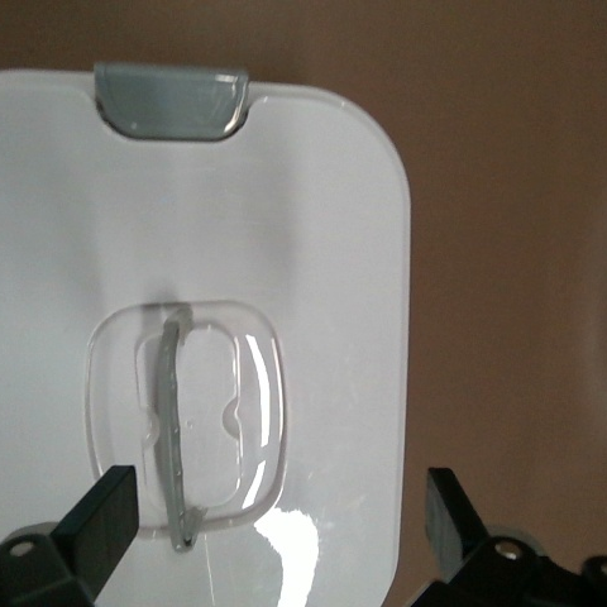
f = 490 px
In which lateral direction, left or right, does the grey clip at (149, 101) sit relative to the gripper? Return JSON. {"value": "left"}
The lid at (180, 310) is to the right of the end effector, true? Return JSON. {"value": false}
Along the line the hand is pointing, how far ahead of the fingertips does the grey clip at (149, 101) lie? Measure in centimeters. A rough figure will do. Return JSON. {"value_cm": 6}
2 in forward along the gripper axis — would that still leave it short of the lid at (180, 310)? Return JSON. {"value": true}
